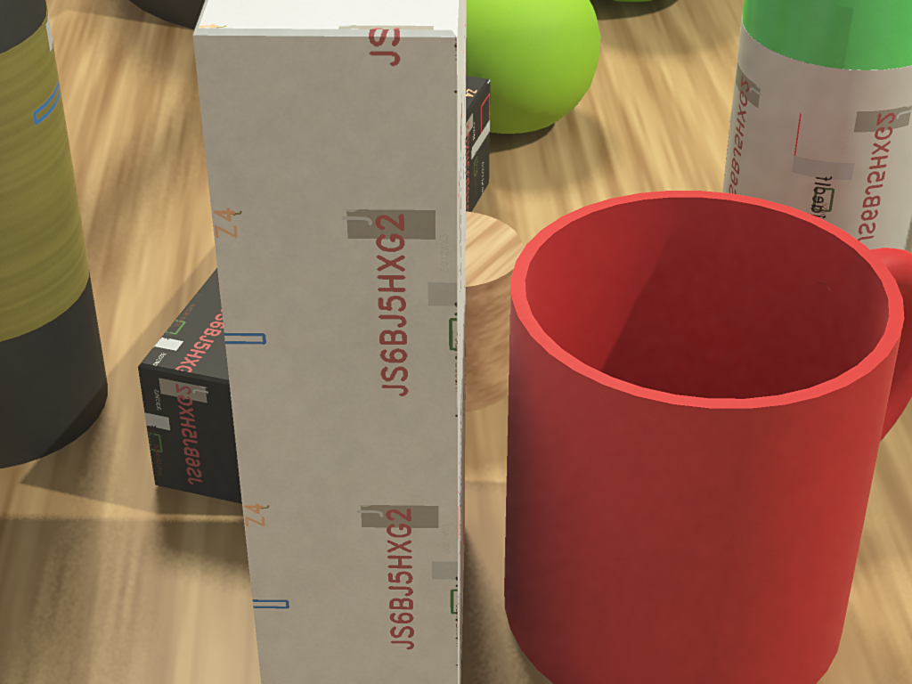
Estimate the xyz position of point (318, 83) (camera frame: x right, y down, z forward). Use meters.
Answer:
(-0.021, -0.039, 0.240)

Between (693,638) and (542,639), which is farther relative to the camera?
(542,639)

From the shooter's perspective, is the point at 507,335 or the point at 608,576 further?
the point at 507,335

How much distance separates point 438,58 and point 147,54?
41.6cm

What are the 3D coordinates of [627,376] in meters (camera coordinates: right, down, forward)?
(0.042, 0.008, 0.393)

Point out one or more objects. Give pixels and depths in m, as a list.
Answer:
- mug (692, 485): 0.313 m

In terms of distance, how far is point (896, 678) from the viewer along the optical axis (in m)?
0.366

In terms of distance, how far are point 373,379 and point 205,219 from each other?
0.269 m

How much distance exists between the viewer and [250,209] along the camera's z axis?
0.254m

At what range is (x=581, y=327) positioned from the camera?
37.6 centimetres

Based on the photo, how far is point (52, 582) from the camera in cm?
39.1

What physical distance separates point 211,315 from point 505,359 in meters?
0.083

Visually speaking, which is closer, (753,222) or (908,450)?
(753,222)

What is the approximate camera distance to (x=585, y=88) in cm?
56.1

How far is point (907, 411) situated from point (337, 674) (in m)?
0.203

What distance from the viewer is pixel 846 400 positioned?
1.016 ft

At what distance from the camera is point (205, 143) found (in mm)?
247

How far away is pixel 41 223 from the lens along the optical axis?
15.63 inches
